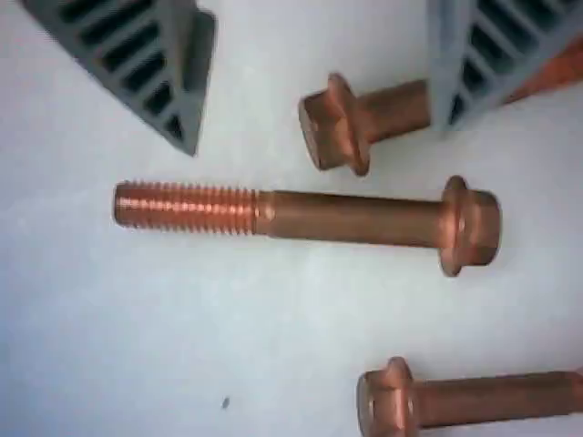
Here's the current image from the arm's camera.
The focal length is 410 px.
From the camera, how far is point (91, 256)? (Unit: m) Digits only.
0.251
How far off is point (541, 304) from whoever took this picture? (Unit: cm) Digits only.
23.8
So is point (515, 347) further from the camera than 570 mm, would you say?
no
